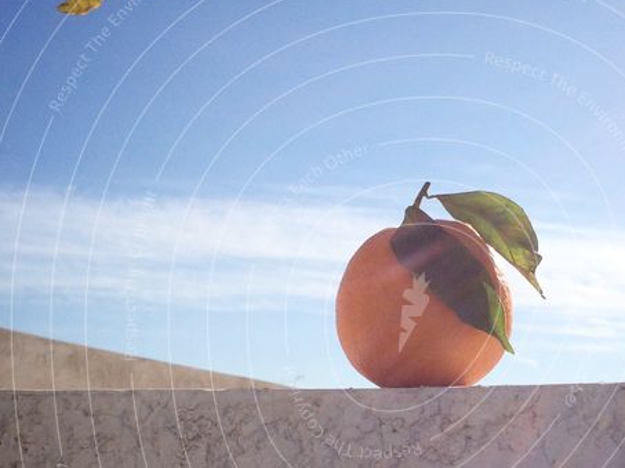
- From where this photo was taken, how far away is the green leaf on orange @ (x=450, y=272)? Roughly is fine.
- About 0.59m.
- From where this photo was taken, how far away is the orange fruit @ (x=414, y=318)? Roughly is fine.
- About 0.60m.
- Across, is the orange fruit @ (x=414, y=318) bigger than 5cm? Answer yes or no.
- Yes.
